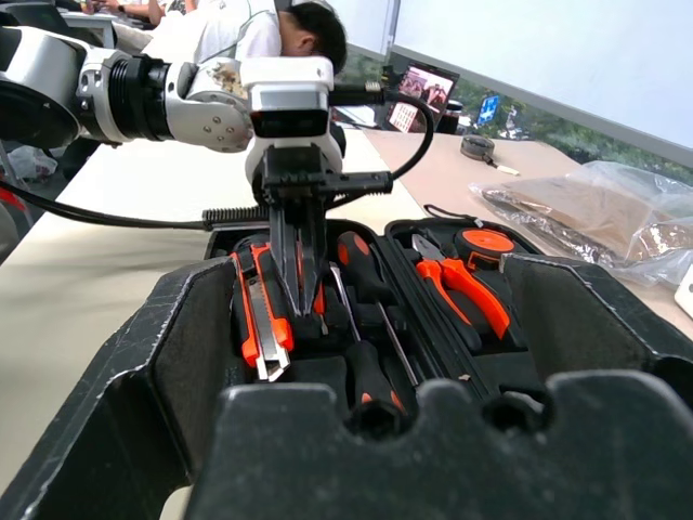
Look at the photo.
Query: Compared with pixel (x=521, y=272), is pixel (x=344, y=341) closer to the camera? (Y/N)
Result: N
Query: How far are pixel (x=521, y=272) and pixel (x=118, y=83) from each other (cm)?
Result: About 29.3 centimeters.
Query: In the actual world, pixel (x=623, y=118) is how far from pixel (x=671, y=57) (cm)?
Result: About 10.6 centimeters, straight-line.
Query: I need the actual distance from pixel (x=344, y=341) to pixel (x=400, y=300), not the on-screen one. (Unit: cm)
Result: Somewhere around 5.9 centimeters.
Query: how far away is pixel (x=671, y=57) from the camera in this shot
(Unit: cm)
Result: Close to 68.4 centimeters.
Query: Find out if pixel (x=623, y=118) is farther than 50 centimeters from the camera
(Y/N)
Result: Y
